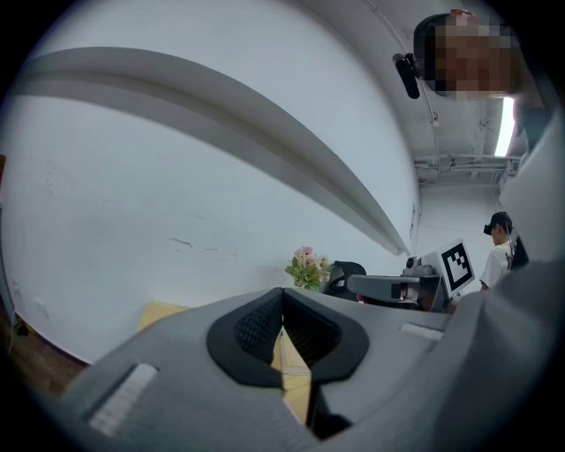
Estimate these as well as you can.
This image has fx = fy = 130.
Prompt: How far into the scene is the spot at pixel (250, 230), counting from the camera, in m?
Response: 0.516

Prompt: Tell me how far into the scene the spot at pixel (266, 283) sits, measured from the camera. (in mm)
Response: 575

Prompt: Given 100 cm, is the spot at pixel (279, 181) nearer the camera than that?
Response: Yes.

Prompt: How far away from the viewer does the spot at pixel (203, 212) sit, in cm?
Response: 42.0

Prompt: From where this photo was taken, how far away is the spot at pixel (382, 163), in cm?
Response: 78.6

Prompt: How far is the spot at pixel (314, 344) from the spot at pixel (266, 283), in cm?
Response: 55.0

